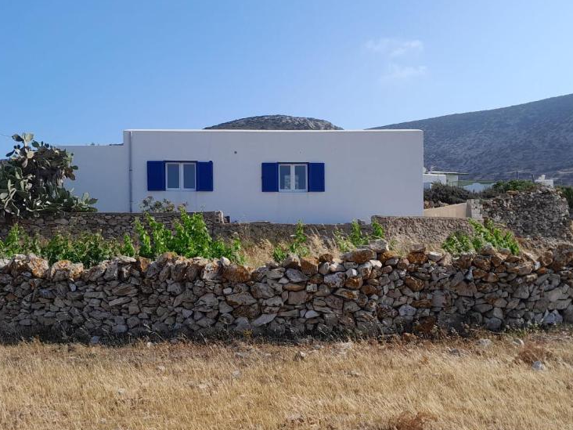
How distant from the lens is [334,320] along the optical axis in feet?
21.5

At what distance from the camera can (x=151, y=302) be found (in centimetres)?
681

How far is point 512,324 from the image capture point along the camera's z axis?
21.9 ft

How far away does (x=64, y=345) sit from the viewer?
647 centimetres

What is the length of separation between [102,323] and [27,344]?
911mm

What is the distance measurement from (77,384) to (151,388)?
73 cm

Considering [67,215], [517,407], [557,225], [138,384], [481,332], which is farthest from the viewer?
[557,225]

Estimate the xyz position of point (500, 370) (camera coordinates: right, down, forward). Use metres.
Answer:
(2.01, 1.47, 4.99)

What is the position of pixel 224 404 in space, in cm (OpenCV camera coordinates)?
(-50, 153, 424)

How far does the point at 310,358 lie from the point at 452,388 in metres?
1.60

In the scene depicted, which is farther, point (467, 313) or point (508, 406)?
point (467, 313)

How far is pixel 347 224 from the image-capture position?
54.0 feet

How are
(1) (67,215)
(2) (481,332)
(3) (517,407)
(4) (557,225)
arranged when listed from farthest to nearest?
(4) (557,225), (1) (67,215), (2) (481,332), (3) (517,407)

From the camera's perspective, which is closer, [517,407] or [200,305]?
[517,407]

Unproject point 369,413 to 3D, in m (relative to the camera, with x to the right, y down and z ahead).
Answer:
(0.63, 1.51, 4.01)

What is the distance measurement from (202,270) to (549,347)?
410 centimetres

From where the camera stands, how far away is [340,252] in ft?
24.1

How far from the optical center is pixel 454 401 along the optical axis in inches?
166

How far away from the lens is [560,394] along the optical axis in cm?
435

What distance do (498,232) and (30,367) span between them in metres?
7.37

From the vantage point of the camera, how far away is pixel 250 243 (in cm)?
1319

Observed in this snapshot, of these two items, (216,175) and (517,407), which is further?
(216,175)

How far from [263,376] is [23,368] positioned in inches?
99.7
